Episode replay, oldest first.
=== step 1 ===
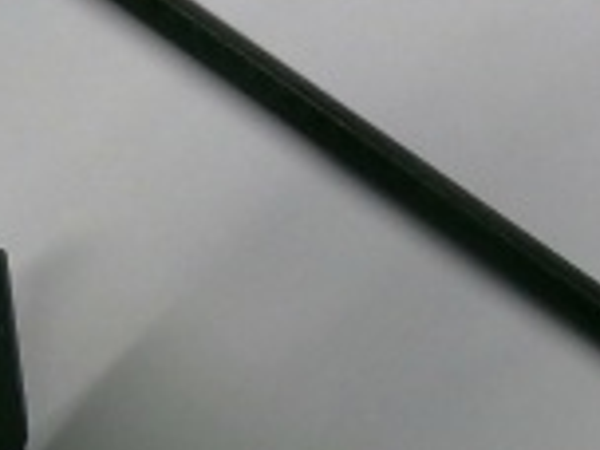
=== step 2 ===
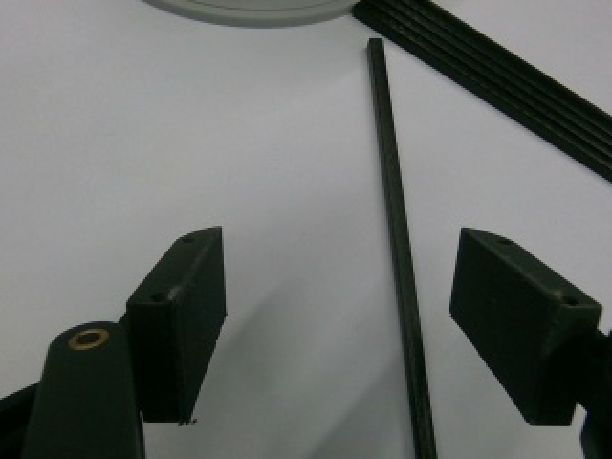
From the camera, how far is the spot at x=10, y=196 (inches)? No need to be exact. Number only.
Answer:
5
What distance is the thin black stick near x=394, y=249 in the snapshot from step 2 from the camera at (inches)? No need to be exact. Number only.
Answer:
5
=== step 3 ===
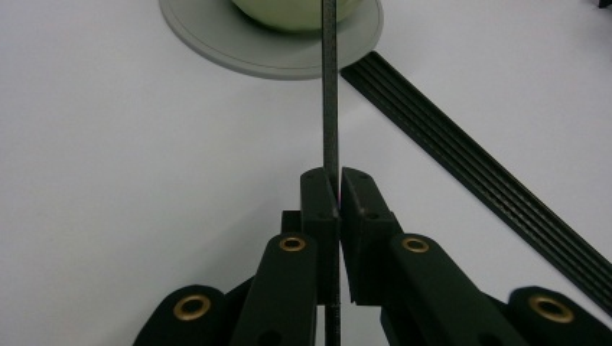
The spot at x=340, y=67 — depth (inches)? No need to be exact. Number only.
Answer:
8
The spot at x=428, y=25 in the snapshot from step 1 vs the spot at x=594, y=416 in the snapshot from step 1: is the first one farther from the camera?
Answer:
yes
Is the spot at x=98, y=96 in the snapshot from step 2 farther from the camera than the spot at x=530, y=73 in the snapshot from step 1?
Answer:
yes
